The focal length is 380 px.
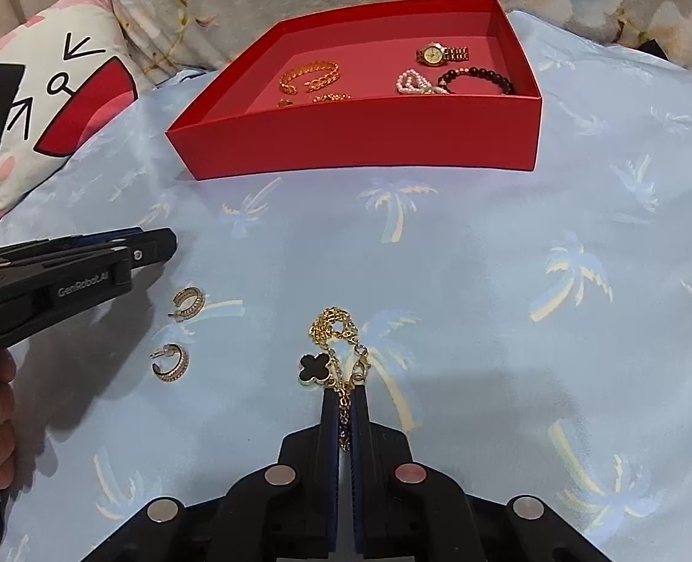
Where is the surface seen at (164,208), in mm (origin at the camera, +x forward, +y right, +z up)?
(250, -132, 55)

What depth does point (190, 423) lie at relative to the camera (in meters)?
0.131

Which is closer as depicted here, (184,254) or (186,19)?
(184,254)

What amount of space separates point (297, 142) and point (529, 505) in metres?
0.219

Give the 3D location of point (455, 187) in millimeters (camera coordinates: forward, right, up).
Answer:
(197, 60, 52)

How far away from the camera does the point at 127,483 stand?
116 mm

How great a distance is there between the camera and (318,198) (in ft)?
0.703

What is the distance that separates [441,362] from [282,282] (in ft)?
0.271

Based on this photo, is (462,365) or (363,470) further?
(462,365)

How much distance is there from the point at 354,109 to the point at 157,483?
7.97 inches

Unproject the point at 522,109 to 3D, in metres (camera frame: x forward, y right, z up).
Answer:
(0.166, 0.091, 0.090)

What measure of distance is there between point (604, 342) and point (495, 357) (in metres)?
0.047

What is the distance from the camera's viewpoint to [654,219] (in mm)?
156

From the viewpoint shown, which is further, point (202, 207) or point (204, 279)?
point (202, 207)

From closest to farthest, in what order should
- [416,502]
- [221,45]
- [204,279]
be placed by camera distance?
[416,502]
[204,279]
[221,45]

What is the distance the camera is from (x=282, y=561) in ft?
0.300

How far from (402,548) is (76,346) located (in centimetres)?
20.1

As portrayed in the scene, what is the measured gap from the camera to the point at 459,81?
0.887 feet

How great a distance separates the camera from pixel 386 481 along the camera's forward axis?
0.077m

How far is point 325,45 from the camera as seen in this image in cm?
37.6

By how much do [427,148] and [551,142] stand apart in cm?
9.0

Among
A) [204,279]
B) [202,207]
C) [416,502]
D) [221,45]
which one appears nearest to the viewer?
[416,502]

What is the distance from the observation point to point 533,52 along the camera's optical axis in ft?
0.904
